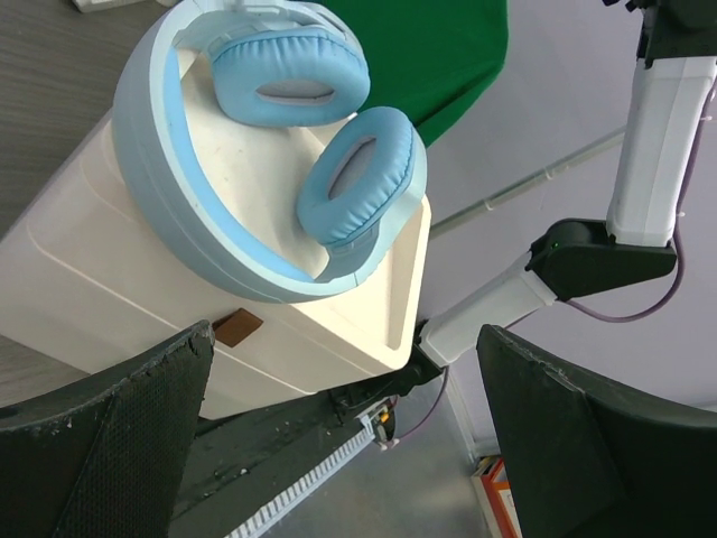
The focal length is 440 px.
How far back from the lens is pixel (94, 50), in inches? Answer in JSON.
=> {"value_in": 21.0}
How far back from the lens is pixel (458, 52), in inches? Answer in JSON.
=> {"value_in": 19.9}
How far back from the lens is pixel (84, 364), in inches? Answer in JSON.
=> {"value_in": 15.2}
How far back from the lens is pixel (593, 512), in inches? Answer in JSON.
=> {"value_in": 3.1}
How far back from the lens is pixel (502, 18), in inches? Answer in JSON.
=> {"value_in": 18.3}
